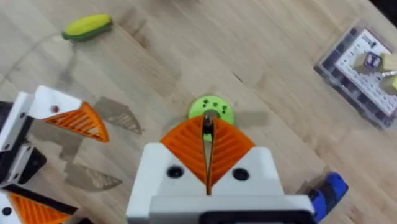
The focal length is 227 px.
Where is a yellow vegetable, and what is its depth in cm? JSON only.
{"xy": [88, 27], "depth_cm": 42.0}
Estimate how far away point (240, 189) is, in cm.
12.4
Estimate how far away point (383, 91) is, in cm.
44.4
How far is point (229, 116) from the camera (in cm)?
44.2
